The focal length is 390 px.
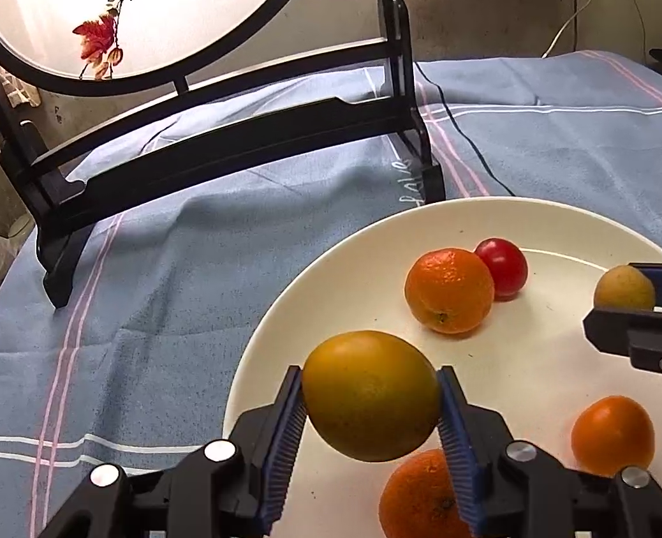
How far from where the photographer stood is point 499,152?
31.3cm

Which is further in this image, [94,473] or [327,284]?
[327,284]

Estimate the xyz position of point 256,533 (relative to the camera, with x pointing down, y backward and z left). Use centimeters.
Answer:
(5.2, -6.4, 1.6)

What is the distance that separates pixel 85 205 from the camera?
1.033 ft

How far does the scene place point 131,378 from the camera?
0.21 m

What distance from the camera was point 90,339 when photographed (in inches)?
9.71

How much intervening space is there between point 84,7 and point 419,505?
35.3cm

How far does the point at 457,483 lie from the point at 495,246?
13.8 centimetres

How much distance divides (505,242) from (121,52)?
295 millimetres

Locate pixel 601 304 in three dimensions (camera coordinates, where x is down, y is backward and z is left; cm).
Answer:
(1.2, -11.5, -9.6)

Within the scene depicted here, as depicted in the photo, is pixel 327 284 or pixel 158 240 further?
pixel 158 240

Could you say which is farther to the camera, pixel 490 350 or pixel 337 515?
pixel 490 350

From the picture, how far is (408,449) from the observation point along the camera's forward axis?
0.323ft

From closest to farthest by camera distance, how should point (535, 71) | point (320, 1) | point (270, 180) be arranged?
1. point (270, 180)
2. point (535, 71)
3. point (320, 1)

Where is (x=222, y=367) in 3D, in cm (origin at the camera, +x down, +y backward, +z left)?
(5.6, -21.6, 6.3)

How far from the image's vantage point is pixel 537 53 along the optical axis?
0.84 m

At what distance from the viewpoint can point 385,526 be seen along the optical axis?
114 millimetres

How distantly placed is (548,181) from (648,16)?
1121mm

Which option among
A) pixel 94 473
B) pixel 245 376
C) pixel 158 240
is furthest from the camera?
pixel 158 240

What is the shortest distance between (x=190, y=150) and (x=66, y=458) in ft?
0.82

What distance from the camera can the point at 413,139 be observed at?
286mm

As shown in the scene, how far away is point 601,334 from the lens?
11.0 centimetres

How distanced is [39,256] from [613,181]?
0.50 m
